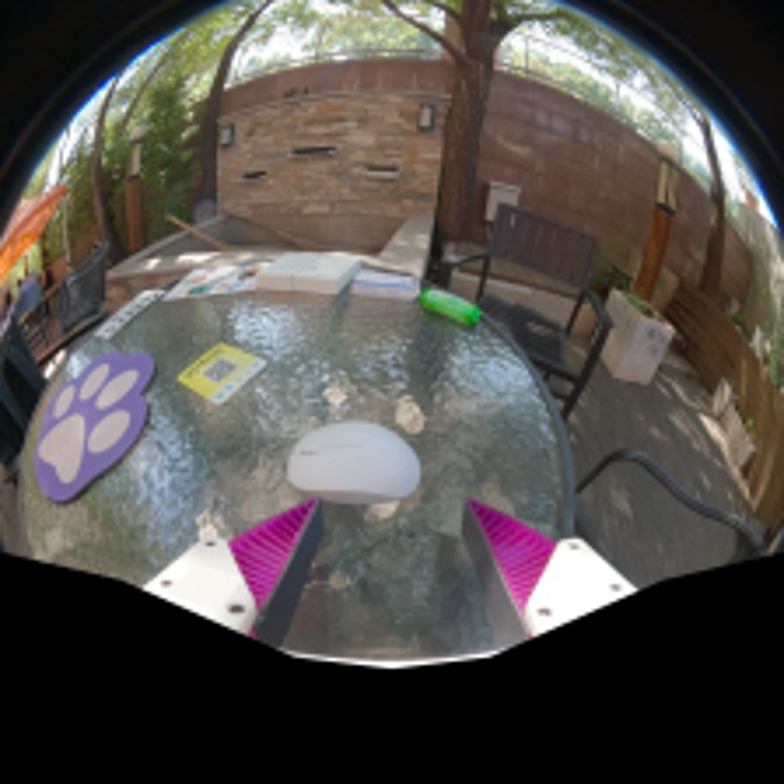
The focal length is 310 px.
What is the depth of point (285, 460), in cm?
23.6
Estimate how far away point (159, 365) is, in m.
0.305
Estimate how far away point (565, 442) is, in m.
0.270
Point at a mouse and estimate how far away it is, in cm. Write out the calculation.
Location: (355, 460)
Opposite edges: (288, 462), (418, 462)
Apparent size = 418 - 288 = 130 px
Real size ≈ 9.3 cm
Depth = focal length × real size / apparent size = 310 × 9.3 / 130 = 22.2 cm
